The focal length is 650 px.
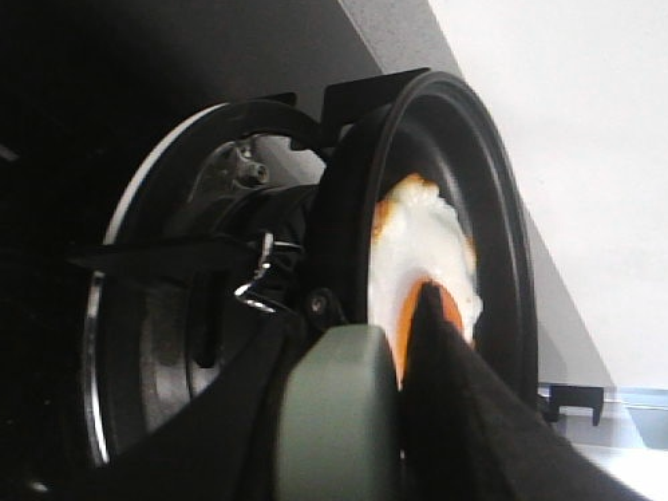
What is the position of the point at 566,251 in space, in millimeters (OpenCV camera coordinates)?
(265, 1, 738)

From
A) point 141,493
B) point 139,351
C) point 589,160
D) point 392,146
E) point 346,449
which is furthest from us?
point 589,160

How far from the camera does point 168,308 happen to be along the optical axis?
204 millimetres

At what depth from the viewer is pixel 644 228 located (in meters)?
0.658

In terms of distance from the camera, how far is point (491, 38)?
468 mm

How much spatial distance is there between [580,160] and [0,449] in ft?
1.708

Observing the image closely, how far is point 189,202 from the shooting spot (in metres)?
0.215

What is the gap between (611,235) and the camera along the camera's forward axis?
683mm

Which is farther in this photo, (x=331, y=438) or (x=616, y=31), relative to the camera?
(x=616, y=31)

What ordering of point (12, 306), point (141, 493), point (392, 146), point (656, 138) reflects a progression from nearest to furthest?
point (141, 493)
point (12, 306)
point (392, 146)
point (656, 138)

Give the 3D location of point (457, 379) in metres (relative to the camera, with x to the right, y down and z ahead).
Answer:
(0.017, 0.018, 0.093)

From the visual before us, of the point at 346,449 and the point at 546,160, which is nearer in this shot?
the point at 346,449

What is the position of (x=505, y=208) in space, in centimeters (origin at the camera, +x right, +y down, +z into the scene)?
(7.4, -1.8, 28.2)

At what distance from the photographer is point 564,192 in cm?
62.8

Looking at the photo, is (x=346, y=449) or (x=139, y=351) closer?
(x=346, y=449)

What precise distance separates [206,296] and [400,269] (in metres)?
0.062

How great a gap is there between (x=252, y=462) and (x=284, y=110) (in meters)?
0.203

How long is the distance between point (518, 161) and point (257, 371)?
1.787 ft

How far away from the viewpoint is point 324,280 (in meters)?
0.171

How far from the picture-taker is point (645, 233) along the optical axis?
66.6 cm

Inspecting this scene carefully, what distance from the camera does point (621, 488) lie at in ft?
0.226

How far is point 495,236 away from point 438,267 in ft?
0.195

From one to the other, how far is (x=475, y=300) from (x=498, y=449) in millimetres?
196
